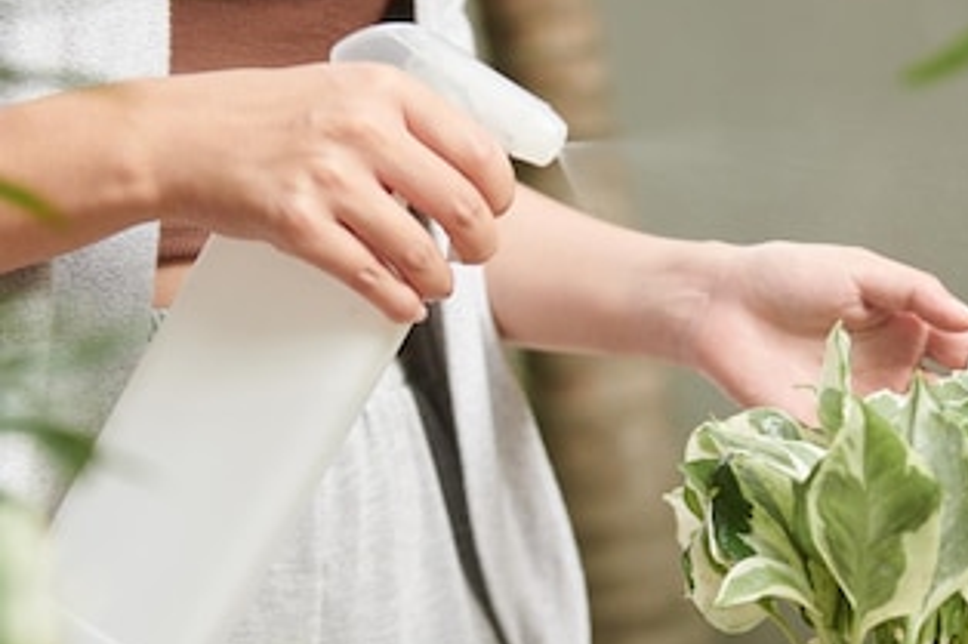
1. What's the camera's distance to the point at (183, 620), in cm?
About 123.2 centimeters.
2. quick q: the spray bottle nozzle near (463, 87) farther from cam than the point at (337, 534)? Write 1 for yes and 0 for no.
0
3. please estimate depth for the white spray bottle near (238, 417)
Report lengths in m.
Estimated at 1.221 meters.
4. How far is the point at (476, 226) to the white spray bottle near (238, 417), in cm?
They're about 11.1 centimeters apart.
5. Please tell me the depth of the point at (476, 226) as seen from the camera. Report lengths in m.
1.219 meters from the camera.
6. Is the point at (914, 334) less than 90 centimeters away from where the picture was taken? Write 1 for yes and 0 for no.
0
